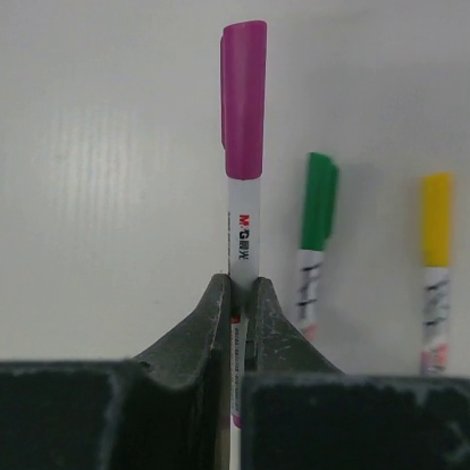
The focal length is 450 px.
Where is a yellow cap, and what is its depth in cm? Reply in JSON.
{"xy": [437, 186], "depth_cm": 18.8}
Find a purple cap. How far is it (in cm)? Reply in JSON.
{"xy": [245, 39], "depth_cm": 11.2}
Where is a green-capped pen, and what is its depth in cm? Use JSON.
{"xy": [320, 191], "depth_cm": 19.0}
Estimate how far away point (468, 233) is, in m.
0.20
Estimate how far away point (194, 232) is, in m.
0.20
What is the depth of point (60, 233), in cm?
20.2
